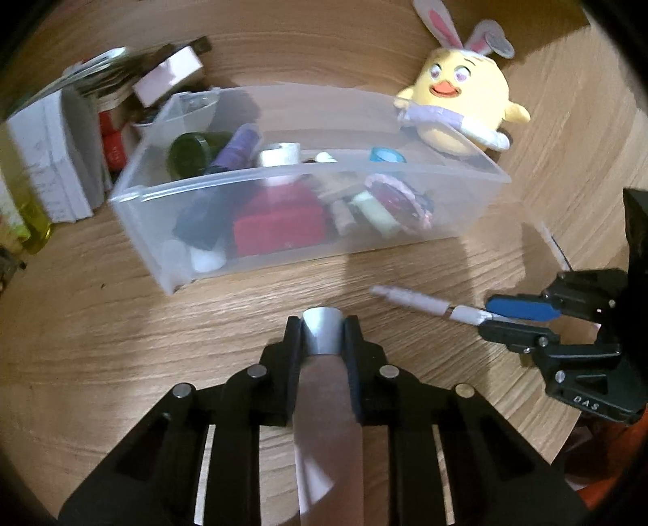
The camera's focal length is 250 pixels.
Depth-wise, how much farther is the red box at pixel (280,223) than the surface at (247,378) (inches)? Round it.

2

Tell me which of the surface at (475,84) and the surface at (318,187) sits nearer to the lens.

surface at (318,187)

From where this photo was taken, how far away is the surface at (254,171) (inches)? Round it.

4

How far does the camera sit from the surface at (211,120) (inches)? Round it.

7

From the camera's point of view, how much farther is the surface at (239,101) than the surface at (252,248) (inches)? Round it.

2

From the red box at pixel (280,223), how far is the surface at (239,101) (inches)? Round it.

6

